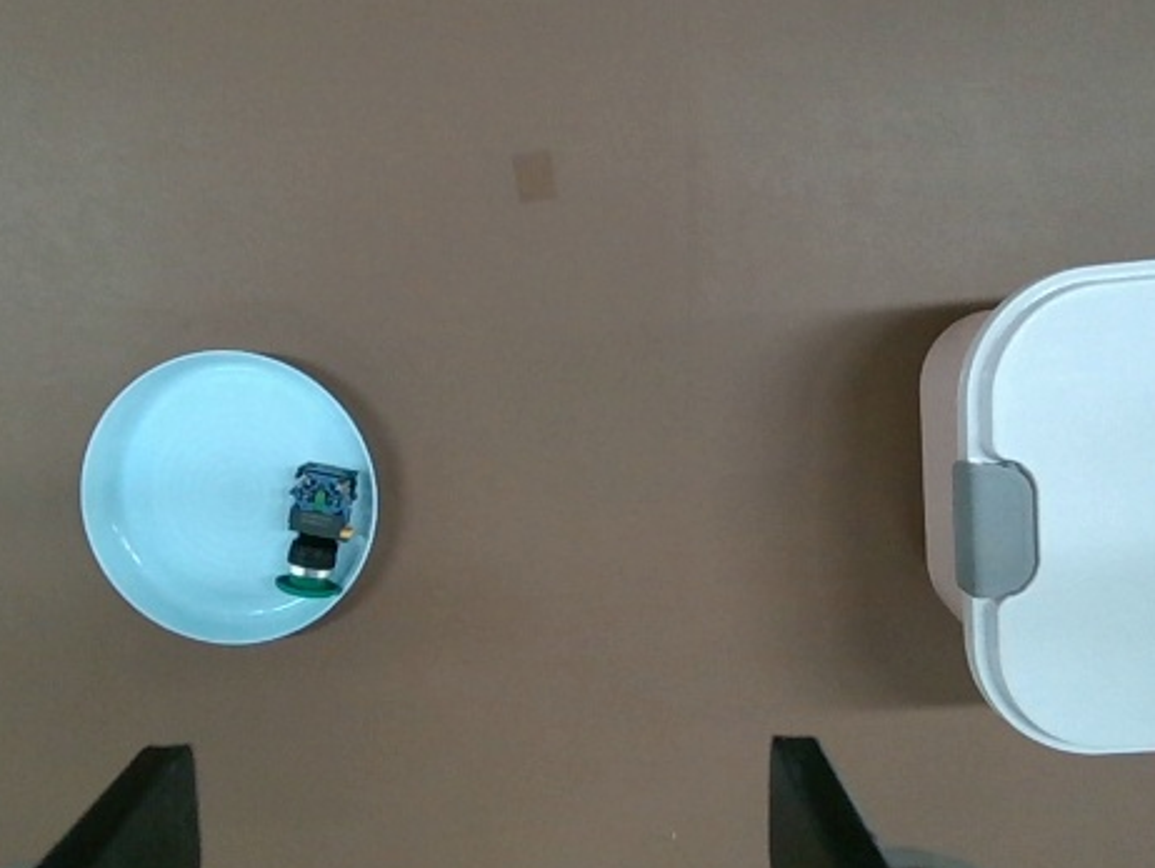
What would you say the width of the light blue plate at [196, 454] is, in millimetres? 185 millimetres.
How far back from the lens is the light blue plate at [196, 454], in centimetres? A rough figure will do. 61 centimetres.
